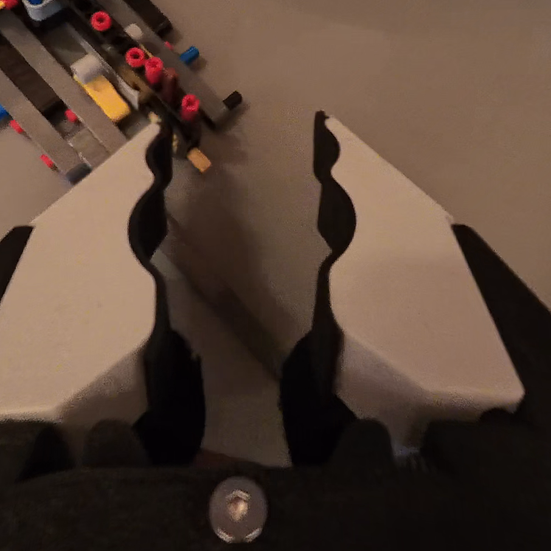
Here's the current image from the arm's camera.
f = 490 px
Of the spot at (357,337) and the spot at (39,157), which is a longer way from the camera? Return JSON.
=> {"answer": "spot at (39,157)"}
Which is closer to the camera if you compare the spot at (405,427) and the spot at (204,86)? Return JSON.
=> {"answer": "spot at (405,427)"}
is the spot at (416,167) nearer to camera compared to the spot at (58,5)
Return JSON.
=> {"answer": false}
